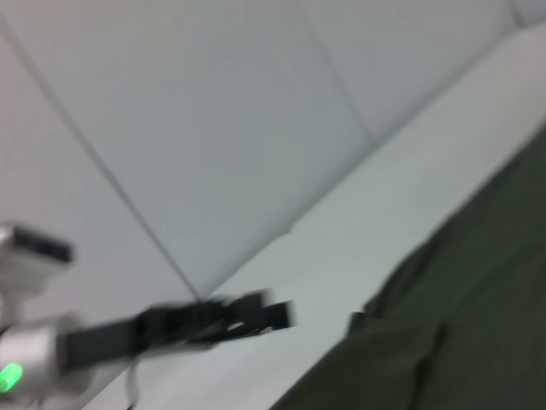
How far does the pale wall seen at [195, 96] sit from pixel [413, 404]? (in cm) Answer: 57.2
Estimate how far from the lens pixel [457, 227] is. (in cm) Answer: 60.9
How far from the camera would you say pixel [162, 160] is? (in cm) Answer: 85.9
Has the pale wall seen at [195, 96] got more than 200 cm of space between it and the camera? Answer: nope
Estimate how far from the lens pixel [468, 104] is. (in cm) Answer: 94.8
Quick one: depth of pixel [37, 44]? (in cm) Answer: 77.9
